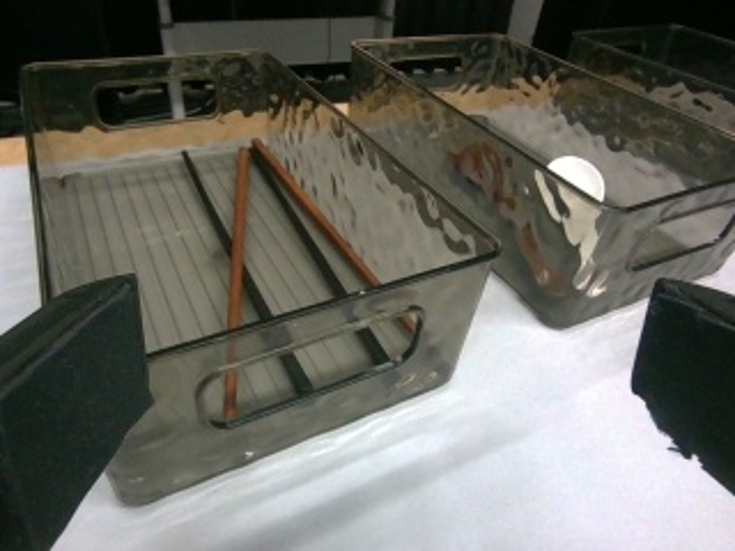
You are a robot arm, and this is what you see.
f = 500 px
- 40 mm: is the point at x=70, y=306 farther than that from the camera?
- Yep
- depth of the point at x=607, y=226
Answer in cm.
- Looks like 22.9 cm.
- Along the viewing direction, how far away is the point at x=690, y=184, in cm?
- It's roughly 33.9 cm from the lens.
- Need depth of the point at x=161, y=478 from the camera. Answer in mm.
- Its depth is about 170 mm.
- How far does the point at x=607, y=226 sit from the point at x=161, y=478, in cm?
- Roughly 21.1 cm in a straight line.
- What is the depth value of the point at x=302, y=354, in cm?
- Around 23.7 cm.
